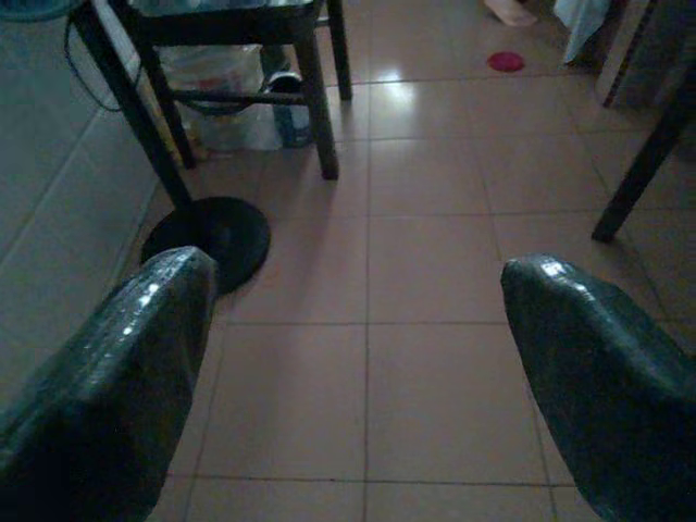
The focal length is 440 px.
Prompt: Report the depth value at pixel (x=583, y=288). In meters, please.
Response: Looks like 0.07 meters.

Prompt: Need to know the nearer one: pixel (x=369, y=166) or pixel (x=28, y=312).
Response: Looks like pixel (x=28, y=312).

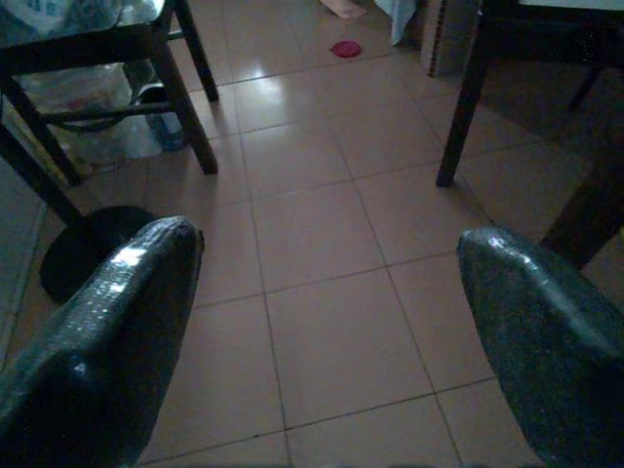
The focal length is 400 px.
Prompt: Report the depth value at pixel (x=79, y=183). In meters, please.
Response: Looks like 1.15 meters.

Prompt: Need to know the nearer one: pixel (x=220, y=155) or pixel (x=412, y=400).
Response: Looks like pixel (x=412, y=400).

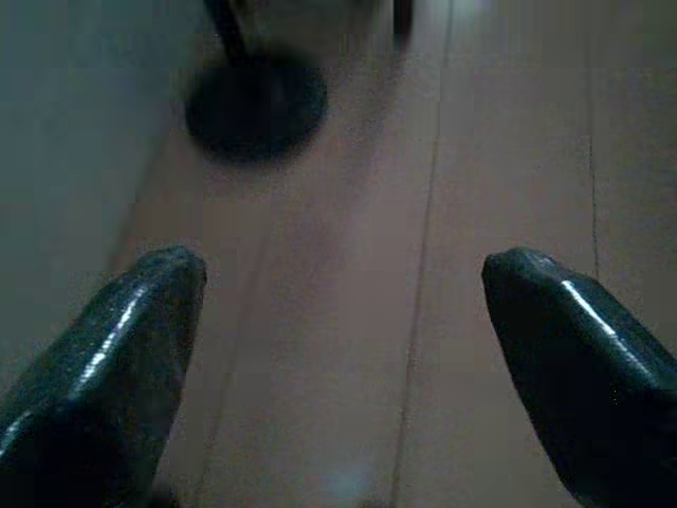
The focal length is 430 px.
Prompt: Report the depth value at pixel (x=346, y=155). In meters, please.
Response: Looks like 0.84 meters.

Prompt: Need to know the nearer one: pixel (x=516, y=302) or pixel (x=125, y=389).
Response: Looks like pixel (x=125, y=389).

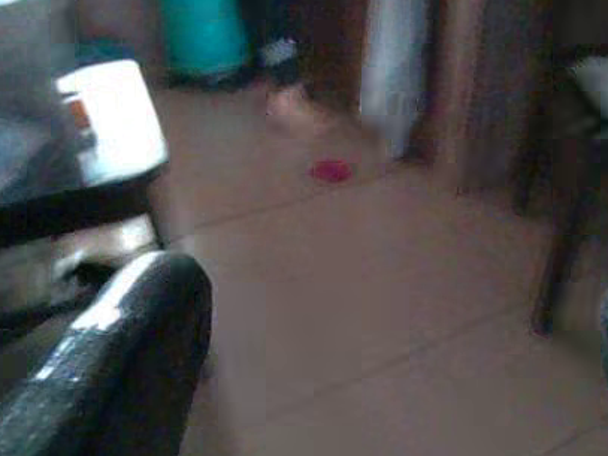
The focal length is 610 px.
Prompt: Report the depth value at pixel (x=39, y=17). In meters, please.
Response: Looks like 0.68 meters.

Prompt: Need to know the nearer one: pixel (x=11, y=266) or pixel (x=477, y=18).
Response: Looks like pixel (x=11, y=266).

